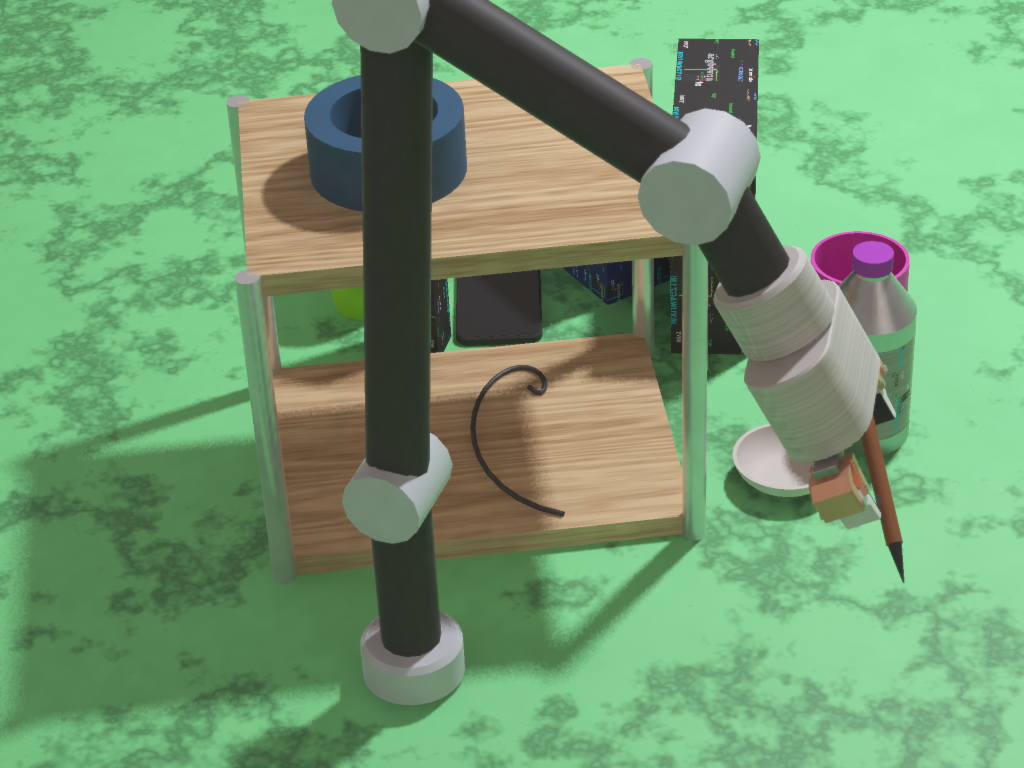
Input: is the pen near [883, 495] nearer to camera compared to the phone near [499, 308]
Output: yep
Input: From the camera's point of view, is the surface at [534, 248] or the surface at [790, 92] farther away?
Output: the surface at [790, 92]
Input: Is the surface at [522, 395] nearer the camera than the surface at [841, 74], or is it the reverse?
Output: the surface at [522, 395]
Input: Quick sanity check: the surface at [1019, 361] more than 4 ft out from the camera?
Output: yep
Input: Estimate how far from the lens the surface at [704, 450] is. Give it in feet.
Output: 5.8 ft
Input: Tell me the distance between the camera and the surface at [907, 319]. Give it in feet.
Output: 6.0 ft
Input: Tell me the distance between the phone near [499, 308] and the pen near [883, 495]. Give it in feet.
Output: 2.1 ft
